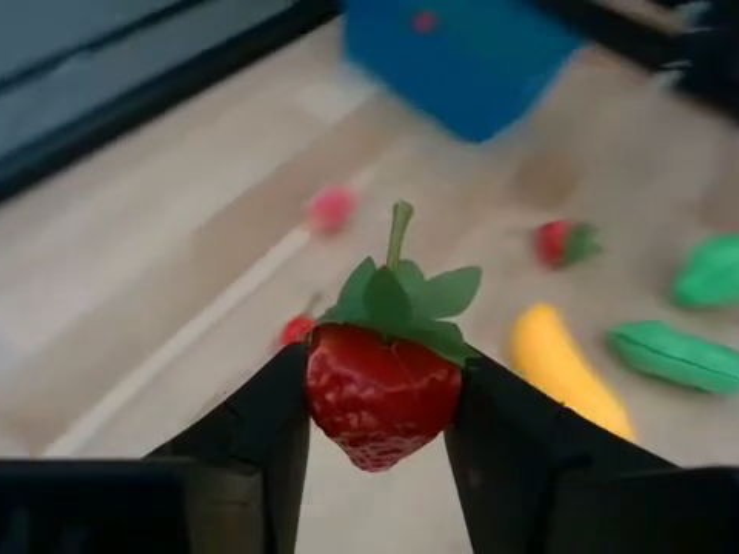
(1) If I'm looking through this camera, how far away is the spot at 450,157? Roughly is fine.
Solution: 42 centimetres
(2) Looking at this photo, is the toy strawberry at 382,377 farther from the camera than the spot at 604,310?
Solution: no
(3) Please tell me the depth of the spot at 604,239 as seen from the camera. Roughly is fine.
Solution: 40 centimetres
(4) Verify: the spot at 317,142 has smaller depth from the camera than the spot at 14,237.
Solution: no
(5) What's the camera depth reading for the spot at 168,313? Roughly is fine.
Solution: 28 centimetres
